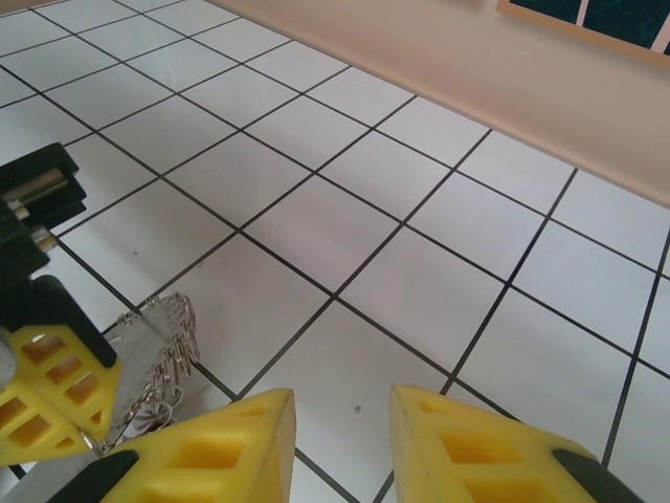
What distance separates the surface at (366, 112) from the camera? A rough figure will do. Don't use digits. forty-seven centimetres
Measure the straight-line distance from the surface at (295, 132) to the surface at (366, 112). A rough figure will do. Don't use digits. nine centimetres
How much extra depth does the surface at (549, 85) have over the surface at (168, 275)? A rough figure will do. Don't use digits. thirteen centimetres
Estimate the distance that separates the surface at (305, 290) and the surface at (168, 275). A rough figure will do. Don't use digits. ten centimetres
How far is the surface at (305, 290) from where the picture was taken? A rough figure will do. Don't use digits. thirty-one centimetres
